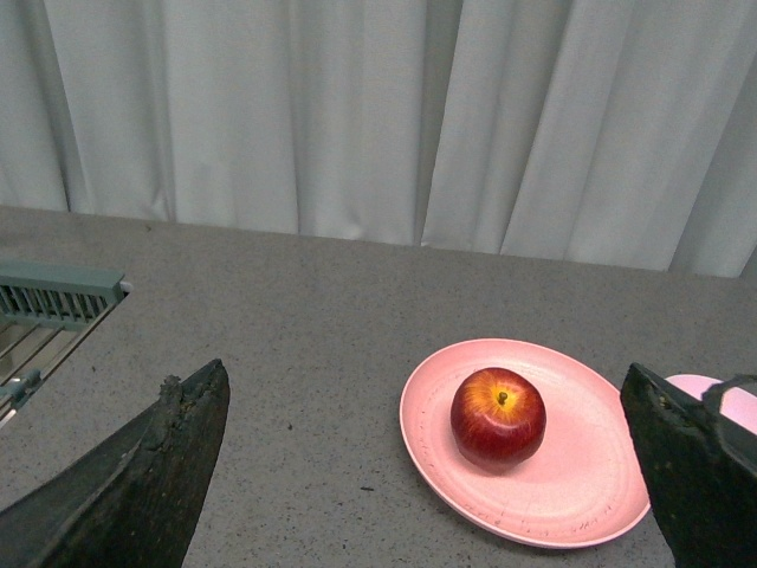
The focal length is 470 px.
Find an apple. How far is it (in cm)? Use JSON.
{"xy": [498, 414], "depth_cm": 37.9}
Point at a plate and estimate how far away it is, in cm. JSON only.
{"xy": [576, 496], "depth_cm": 39.2}
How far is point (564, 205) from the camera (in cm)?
69.3
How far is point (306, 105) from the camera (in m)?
0.670
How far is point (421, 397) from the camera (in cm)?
46.2
